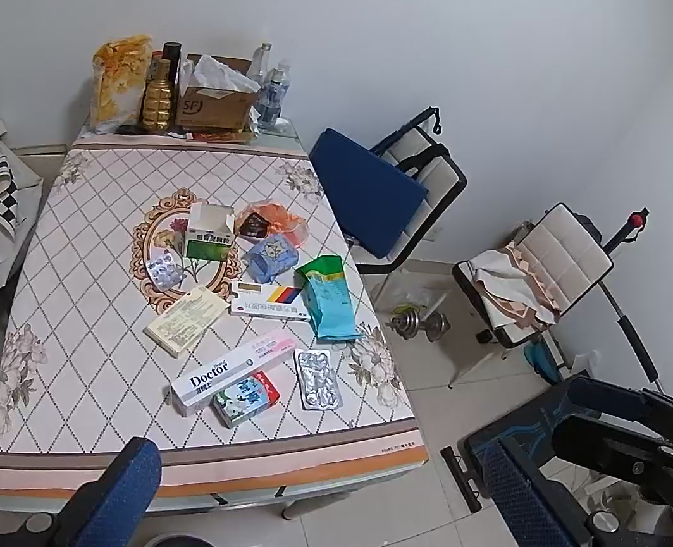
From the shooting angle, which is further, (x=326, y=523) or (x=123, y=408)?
(x=326, y=523)

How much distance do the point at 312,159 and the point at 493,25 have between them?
84.3 centimetres

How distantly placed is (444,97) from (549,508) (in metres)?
1.47

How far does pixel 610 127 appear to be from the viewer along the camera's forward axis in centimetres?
151.8

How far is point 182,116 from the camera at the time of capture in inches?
36.67

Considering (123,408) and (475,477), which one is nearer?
(123,408)

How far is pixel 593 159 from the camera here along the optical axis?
66.18 inches

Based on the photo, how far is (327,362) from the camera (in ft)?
2.08

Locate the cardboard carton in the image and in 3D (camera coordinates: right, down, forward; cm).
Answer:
[210,102], at (-32.0, -45.9, 91.8)

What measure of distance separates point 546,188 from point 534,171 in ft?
0.56

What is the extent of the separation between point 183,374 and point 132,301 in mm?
162

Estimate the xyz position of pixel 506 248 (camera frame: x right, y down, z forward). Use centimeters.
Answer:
(75.4, -12.9, 161.7)

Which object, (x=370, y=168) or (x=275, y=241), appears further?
(x=370, y=168)

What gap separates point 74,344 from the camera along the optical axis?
48.8 cm

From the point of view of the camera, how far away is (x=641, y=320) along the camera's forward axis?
1501mm

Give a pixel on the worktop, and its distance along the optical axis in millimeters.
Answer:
(78, 301), 539 millimeters

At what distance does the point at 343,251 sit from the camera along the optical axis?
2.806ft

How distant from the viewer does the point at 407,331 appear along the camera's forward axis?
1.72 m

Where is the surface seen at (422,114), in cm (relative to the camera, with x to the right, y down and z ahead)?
(32.0, -59.9, 134.1)
